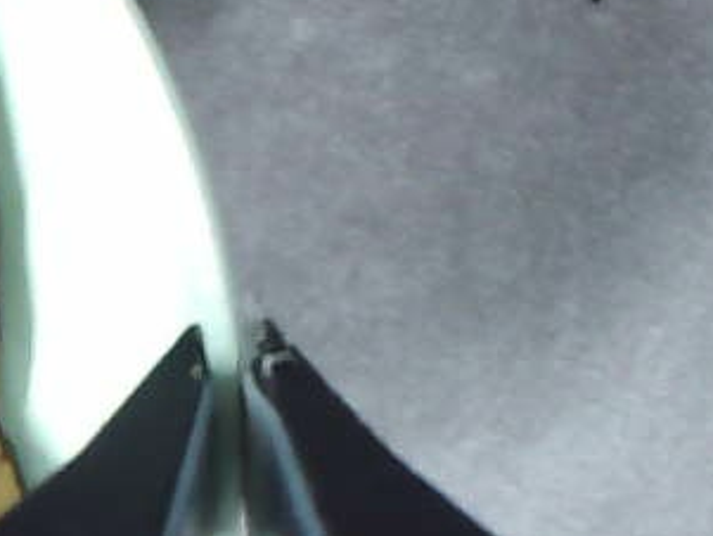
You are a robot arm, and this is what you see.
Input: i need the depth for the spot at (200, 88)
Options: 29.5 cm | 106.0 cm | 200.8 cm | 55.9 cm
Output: 29.5 cm
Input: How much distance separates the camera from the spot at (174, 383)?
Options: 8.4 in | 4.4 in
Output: 4.4 in
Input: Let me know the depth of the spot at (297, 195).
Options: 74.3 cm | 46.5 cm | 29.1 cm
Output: 29.1 cm
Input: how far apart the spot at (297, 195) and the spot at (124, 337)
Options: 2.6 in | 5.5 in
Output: 5.5 in
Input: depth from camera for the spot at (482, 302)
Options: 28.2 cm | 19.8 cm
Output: 28.2 cm
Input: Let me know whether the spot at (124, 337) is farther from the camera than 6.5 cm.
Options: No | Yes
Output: Yes
